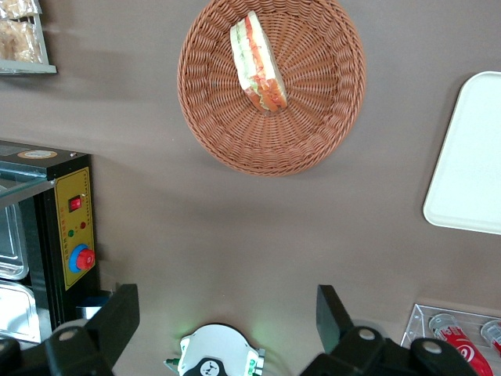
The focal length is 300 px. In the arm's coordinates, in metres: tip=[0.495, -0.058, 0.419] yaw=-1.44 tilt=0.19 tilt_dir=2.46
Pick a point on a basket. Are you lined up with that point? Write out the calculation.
Basket: pixel (311, 34)
Spot straight below the gripper: (275, 157)
Offset right in the picture ≈ 0.055 m
Offset up in the picture ≈ 0.194 m
Picture right, in the arm's axes = (cos(yaw), sin(yaw)) = (cos(-1.44), sin(-1.44)) = (0.130, -0.991)
Picture up, in the arm's axes = (-sin(yaw), cos(yaw)) = (0.991, 0.130)
Move = offset right × picture right + offset up × picture up = 0.055 × (0.130, -0.991) + 0.194 × (0.991, 0.130) = (0.199, -0.029) m
Goal = tip + move = (0.495, -0.058) + (0.199, -0.029) = (0.694, -0.087) m
Distance to move = √(0.199² + (-0.029)²) = 0.201 m
Lined up (within 0.02 m)? 0.201 ≥ 0.02, so no
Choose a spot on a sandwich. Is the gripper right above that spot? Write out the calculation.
Sandwich: pixel (260, 77)
Spot straight below the gripper: (275, 157)
Offset right in the picture ≈ -0.015 m
Offset up in the picture ≈ 0.124 m
Picture right, in the arm's axes = (cos(yaw), sin(yaw)) = (cos(-1.44), sin(-1.44)) = (0.130, -0.991)
Picture up, in the arm's axes = (-sin(yaw), cos(yaw)) = (0.991, 0.130)
Move = offset right × picture right + offset up × picture up = -0.015 × (0.130, -0.991) + 0.124 × (0.991, 0.130) = (0.121, 0.031) m
Goal = tip + move = (0.495, -0.058) + (0.121, 0.031) = (0.616, -0.027) m
Distance to move = √(0.121² + 0.031²) = 0.125 m
Lined up (within 0.02 m)? 0.125 ≥ 0.02, so no
